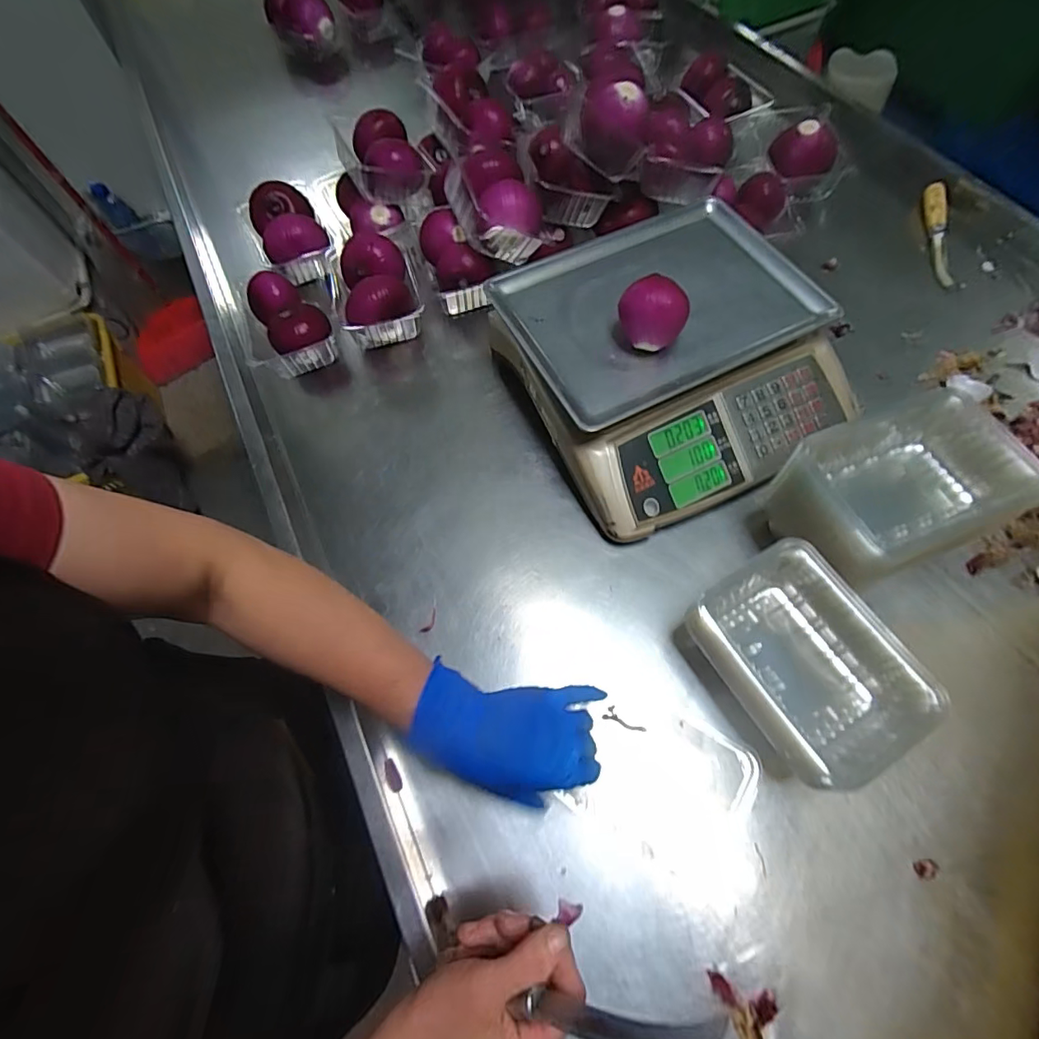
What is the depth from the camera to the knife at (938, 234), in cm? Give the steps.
Edge pixels: (936, 181), (943, 288)
Actual size across the line of sight ~ 17.1 cm
Size in pixels = sqrt((943 - 936)**2 + (288 - 181)**2) = 107 px
Focal length ~ 510 px
Depth = focal length * actual size / size in pixels = 510 * 17.1 / 107 = 81.5 cm
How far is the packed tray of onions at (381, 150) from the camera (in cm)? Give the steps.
Edge pixels: (347, 118), (403, 205)
Actual size across the line of sight ~ 17.0 cm
Size in pixels = sqrt((403 - 347)**2 + (205 - 118)**2) = 103 px
Depth = focal length * actual size / size in pixels = 510 * 17.0 / 103 = 84.2 cm
